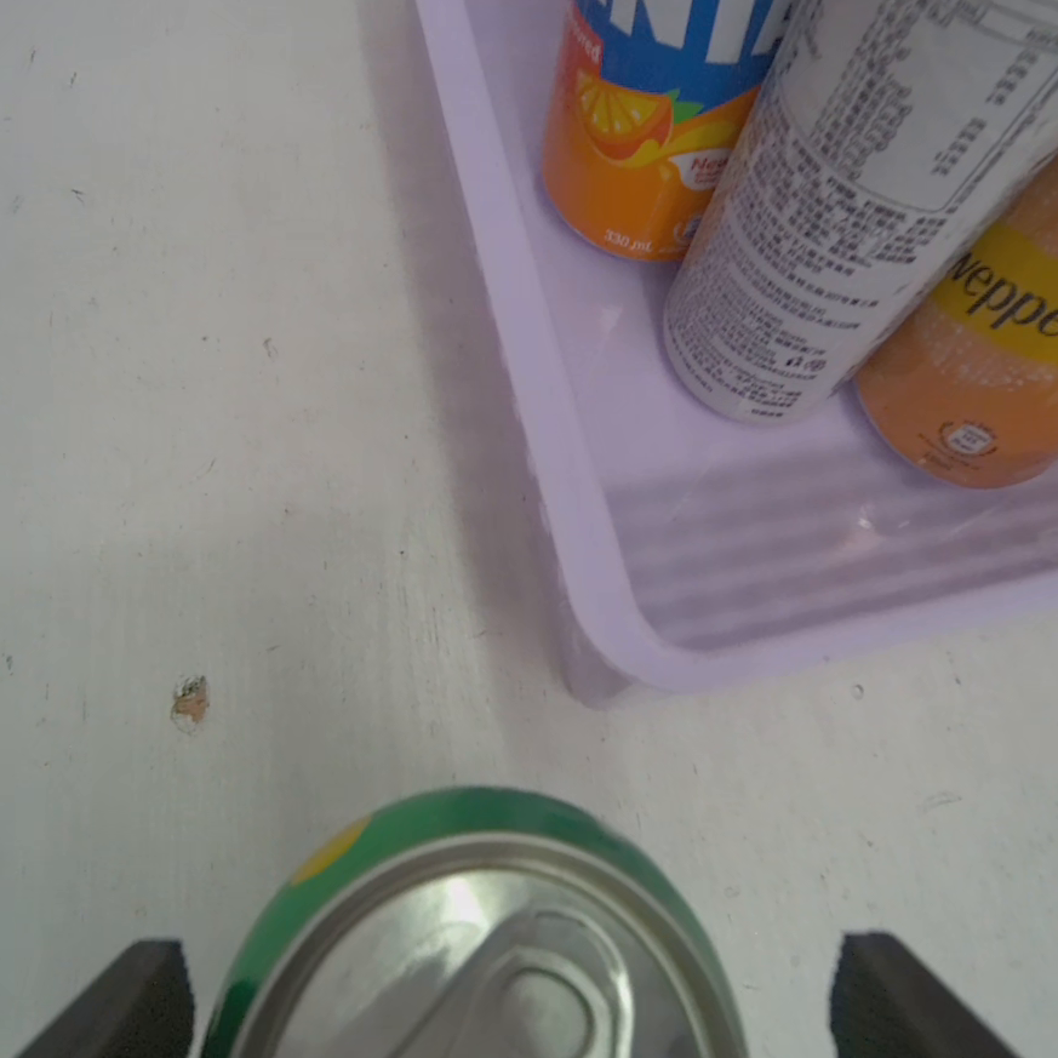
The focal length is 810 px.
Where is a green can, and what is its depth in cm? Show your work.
Location: (479, 1001)
Opposite edges: (227, 979), (726, 979)
Apparent size = 726 - 227 = 499 px
Real size: about 5.3 cm
Depth = focal length * real size / apparent size = 810 * 5.3 / 499 = 8.6 cm
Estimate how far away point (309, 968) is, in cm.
8.4
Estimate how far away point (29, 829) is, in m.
0.188
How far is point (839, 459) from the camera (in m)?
0.245
